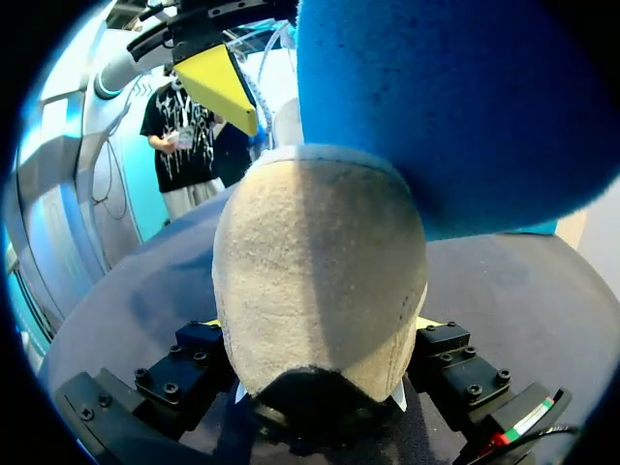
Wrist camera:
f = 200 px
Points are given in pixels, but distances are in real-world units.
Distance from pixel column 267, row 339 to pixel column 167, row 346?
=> 14.2 cm
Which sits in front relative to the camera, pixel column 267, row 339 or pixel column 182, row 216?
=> Pixel column 267, row 339
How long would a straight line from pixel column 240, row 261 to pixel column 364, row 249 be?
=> 3.4 cm
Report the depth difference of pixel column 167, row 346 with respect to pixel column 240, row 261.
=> 5.8 cm
